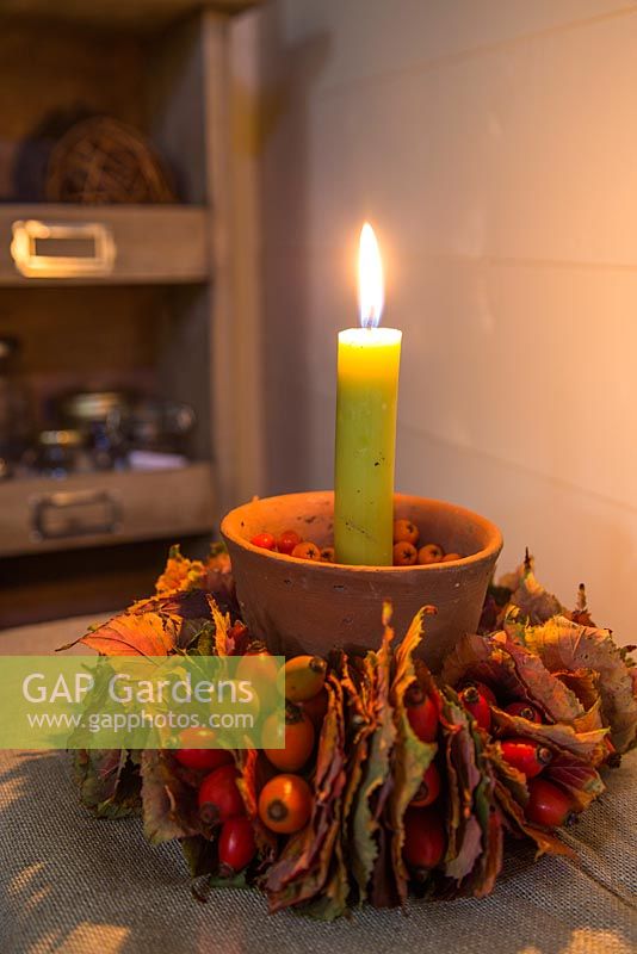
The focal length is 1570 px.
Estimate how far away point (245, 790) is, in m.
0.550
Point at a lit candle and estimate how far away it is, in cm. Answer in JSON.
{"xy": [365, 423], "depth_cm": 60.1}
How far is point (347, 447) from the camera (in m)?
0.606
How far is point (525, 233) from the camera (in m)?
0.879
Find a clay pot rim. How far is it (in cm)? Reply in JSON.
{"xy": [326, 567], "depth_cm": 57.1}
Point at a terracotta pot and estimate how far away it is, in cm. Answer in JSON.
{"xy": [357, 589], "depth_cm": 57.3}
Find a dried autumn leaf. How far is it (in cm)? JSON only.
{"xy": [406, 751], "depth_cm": 53.9}
